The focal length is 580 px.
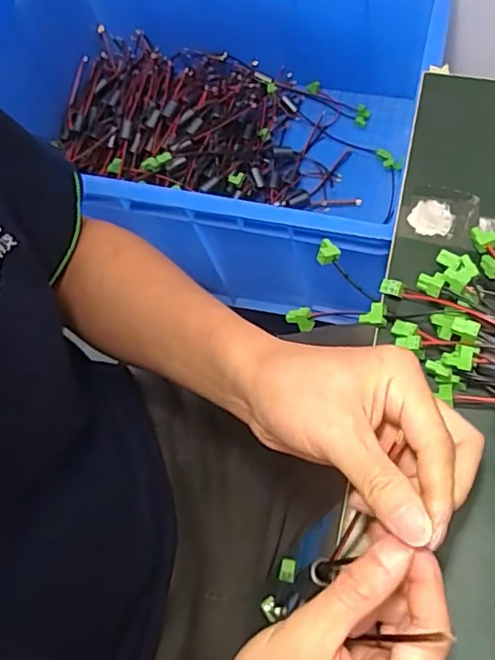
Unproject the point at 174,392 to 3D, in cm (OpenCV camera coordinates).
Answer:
(-6.0, 5.5, 57.2)

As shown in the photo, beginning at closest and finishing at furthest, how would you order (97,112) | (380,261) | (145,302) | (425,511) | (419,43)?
1. (425,511)
2. (145,302)
3. (380,261)
4. (419,43)
5. (97,112)

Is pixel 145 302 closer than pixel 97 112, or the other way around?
pixel 145 302

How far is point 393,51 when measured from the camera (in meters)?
0.732

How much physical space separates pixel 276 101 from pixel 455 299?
0.537 m

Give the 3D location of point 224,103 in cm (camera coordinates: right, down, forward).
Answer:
(-2.5, -31.3, 78.9)

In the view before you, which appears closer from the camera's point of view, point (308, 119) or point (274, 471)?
point (274, 471)

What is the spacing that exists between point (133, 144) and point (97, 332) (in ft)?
1.332

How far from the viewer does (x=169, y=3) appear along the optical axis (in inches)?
30.83

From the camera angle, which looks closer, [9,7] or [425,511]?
[425,511]

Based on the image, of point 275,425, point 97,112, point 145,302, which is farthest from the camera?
point 97,112

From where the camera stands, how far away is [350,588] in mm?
272

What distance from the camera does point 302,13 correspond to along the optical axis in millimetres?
734

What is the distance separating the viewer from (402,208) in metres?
0.445

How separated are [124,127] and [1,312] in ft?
1.658

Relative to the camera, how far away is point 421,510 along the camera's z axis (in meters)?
0.269

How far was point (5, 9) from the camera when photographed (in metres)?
0.722

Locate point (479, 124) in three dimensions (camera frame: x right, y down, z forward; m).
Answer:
(0.218, -0.193, 0.494)

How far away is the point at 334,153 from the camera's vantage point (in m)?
0.787

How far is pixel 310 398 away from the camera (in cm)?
29.8

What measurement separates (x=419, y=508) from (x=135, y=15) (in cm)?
79.4

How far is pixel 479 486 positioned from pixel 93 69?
767mm

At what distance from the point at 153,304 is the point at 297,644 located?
0.220 meters
